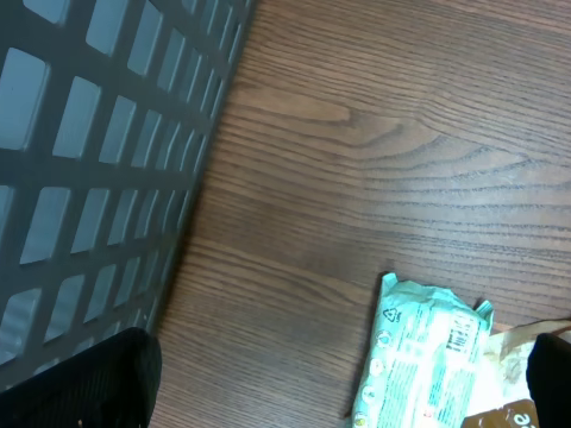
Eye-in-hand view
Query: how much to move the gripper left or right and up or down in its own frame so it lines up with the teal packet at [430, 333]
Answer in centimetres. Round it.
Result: right by 6 centimetres, then down by 11 centimetres
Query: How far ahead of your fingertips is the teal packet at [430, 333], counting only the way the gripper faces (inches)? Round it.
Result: 5 inches
